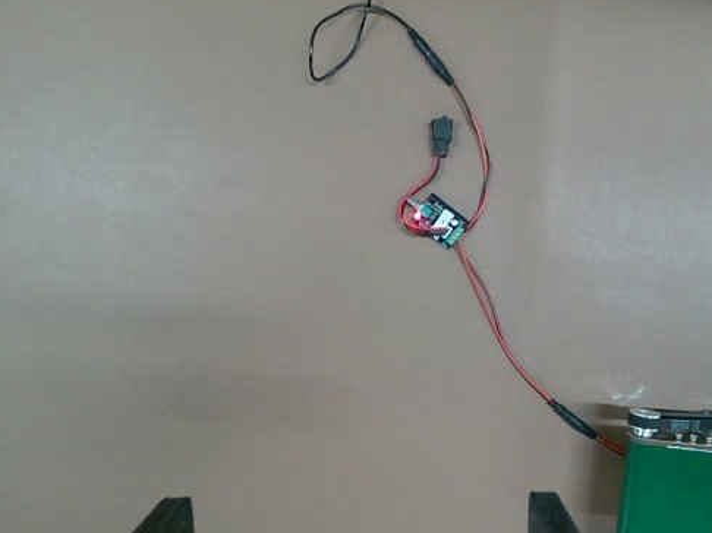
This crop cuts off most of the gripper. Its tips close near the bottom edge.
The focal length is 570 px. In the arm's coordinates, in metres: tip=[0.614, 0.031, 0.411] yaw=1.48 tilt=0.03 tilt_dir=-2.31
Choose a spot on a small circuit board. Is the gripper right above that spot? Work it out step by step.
Small circuit board: at (432, 214)
Spot straight below the gripper: (400, 325)
Error right in the picture ≈ 0.034 m
Error up in the picture ≈ 0.111 m
Picture right, in the arm's axes = (cos(yaw), sin(yaw)) = (cos(1.48), sin(1.48)) = (0.091, 0.996)
Picture up, in the arm's axes = (-sin(yaw), cos(yaw)) = (-0.996, 0.091)
Move = error right · picture right + error up · picture up = 0.034 · (0.091, 0.996) + 0.111 · (-0.996, 0.091) = (-0.107, 0.044) m
Goal = tip + move = (0.614, 0.031) + (-0.107, 0.044) = (0.507, 0.075) m
Length of the move = √((-0.107)² + 0.044²) = 0.116 m
Lined up (within 0.02 m)? 0.116 ≥ 0.02, so no
